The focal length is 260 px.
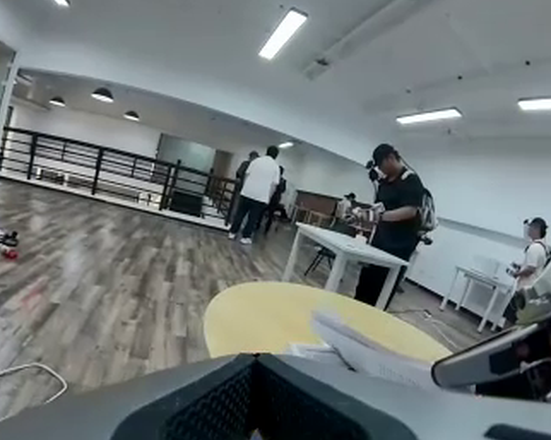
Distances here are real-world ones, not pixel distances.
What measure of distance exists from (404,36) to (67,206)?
5227 mm

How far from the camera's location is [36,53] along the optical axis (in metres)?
3.037

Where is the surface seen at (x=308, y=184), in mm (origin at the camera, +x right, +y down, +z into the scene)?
(892, -961, 6884)

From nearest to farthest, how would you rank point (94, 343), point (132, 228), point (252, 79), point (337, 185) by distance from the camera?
point (94, 343)
point (132, 228)
point (252, 79)
point (337, 185)

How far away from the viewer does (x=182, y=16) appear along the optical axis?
358.8 centimetres

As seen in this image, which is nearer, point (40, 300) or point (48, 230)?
point (40, 300)

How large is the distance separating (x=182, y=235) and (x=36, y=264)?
213.9cm

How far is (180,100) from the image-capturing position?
4.157 m

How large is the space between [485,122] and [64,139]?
24.347 ft

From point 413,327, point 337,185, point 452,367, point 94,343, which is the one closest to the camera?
point 452,367

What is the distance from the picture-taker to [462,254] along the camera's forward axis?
4.164m

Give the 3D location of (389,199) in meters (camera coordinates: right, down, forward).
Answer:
(0.948, -0.175, 2.091)

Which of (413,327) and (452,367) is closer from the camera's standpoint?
(452,367)

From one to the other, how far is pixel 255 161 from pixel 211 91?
5.140 feet

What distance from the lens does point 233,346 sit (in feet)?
1.180

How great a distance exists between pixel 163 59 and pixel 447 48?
4338mm

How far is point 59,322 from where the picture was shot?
105.0cm

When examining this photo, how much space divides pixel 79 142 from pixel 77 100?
4.483ft

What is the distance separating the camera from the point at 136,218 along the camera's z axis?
11.982 ft

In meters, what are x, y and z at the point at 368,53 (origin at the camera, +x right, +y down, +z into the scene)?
(1.456, -2.546, 3.553)

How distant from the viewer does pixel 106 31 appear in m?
3.376

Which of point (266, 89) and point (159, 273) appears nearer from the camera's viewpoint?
point (159, 273)

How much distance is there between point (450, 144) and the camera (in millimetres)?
4696
